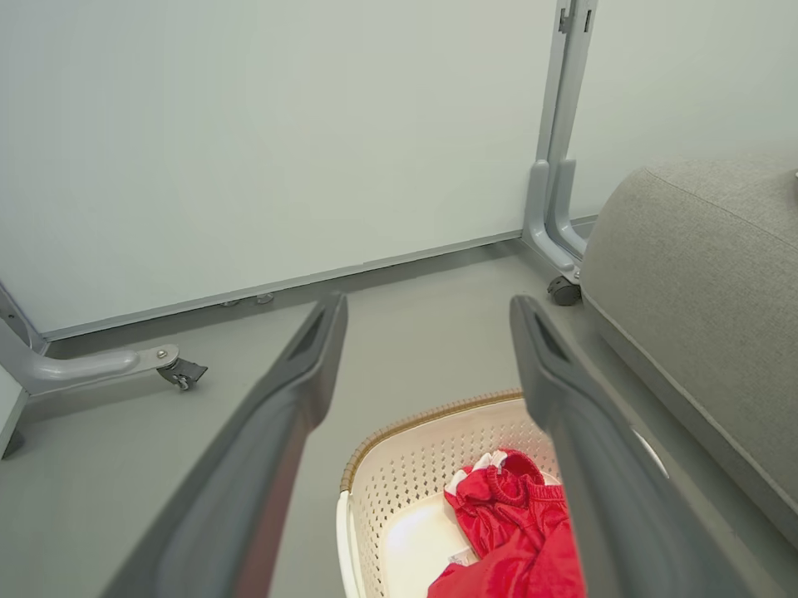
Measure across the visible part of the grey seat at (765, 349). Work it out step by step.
True size ≈ 41.2 cm
Opposite edges: (765, 160), (765, 512)
Apparent size = 512 - 160 = 352 px
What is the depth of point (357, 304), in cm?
83.3
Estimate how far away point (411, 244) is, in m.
0.83
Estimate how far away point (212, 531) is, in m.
0.05
